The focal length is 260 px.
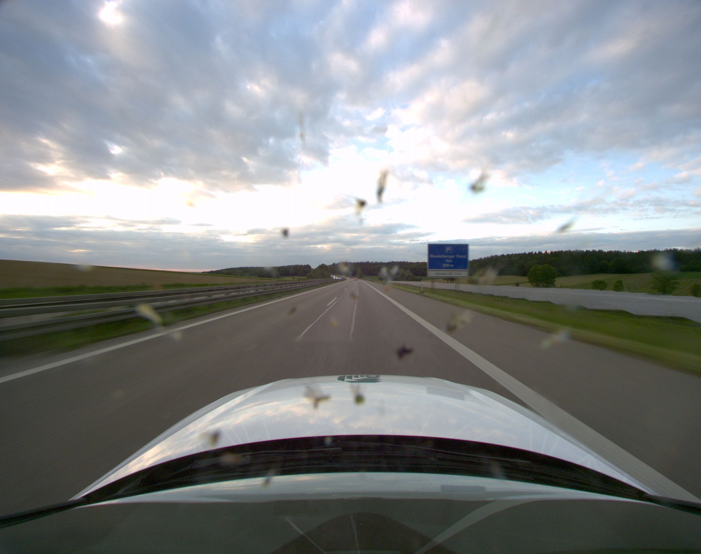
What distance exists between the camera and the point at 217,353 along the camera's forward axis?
17.6 ft

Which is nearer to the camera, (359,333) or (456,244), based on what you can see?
(359,333)

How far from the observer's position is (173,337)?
705 centimetres

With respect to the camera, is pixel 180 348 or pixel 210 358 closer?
pixel 210 358

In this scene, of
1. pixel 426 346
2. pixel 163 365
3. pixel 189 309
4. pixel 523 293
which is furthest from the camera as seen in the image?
pixel 523 293

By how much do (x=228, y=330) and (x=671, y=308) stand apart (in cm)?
6488

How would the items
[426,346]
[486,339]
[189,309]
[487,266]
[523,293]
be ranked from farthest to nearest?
[523,293]
[487,266]
[189,309]
[486,339]
[426,346]

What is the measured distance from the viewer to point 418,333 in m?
7.03

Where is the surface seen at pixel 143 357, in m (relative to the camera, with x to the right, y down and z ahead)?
(-4.17, 1.60, 5.17)

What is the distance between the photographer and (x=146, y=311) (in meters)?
8.73

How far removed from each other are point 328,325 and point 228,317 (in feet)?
15.4

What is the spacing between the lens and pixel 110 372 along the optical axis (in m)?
4.35

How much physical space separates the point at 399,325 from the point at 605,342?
4760 mm

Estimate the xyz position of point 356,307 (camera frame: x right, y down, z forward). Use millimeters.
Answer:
(42, 1586, 13236)

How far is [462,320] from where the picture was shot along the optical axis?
896 centimetres

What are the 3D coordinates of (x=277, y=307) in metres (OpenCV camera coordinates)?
(-4.12, 1.68, 13.92)

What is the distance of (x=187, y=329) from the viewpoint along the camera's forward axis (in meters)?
8.12

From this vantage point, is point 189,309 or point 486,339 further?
point 189,309

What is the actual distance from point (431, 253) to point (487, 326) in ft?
60.7

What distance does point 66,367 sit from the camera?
15.3ft

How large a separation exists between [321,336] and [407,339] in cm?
217

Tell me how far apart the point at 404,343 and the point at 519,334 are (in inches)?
126

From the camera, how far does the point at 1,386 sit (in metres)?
3.84
